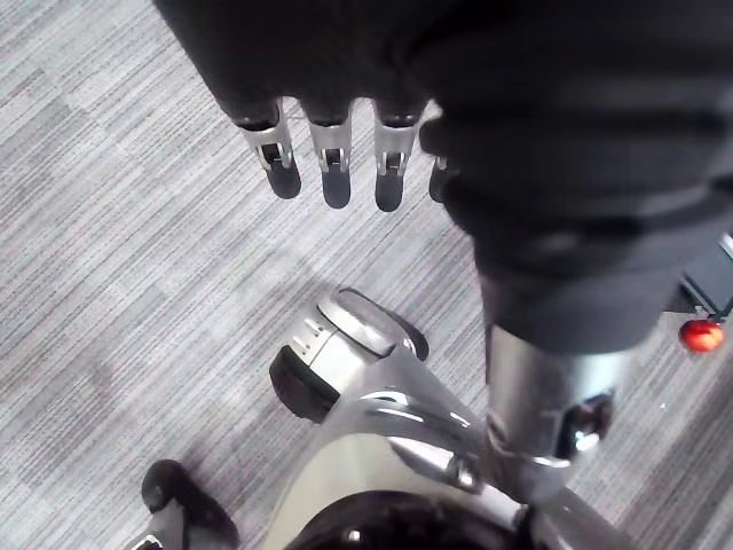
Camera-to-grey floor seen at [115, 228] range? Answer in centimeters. about 54.2 cm
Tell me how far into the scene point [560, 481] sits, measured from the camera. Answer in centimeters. about 10.1 cm
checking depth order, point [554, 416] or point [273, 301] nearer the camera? point [554, 416]
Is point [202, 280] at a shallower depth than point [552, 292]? nope
